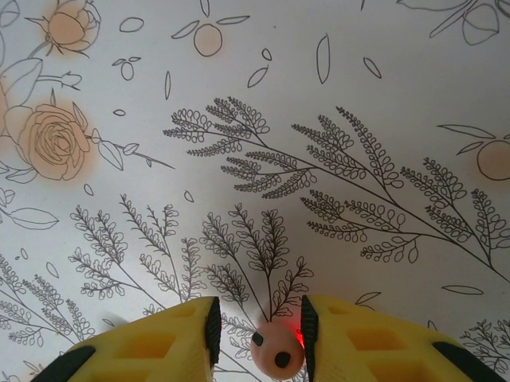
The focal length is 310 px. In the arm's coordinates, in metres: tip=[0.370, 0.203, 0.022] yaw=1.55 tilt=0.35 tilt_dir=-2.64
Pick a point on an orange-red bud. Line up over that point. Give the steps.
Orange-red bud: pixel (277, 351)
Going straight down, the gripper lands at: (266, 293)
Offset right in the picture: about 0.005 m
Offset up in the picture: about -0.014 m
Picture right, in the arm's axes = (cos(yaw), sin(yaw)) = (cos(1.55), sin(1.55)) = (0.021, 1.000)
Picture up, in the arm's axes = (-sin(yaw), cos(yaw)) = (-1.000, 0.021)
Move = offset right * picture right + offset up * picture up = 0.005 * (0.021, 1.000) + (-0.014) * (-1.000, 0.021) = (0.014, 0.005) m
Target = tip + move = (0.370, 0.203) + (0.014, 0.005) = (0.384, 0.208) m
Distance to move = sqrt(0.014^2 + 0.005^2) = 0.015 m
Lined up before the move (within 0.02 m)? 0.015 < 0.02, so yes
